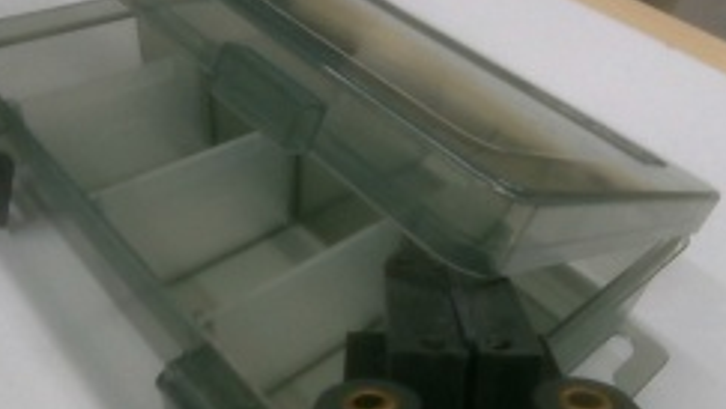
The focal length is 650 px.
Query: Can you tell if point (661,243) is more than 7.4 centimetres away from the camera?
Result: Yes
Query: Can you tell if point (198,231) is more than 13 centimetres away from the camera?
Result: Yes
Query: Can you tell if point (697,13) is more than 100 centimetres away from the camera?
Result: Yes
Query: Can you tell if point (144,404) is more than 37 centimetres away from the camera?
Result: No
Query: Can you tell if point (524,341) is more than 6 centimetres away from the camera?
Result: Yes
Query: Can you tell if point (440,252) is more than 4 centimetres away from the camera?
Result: Yes
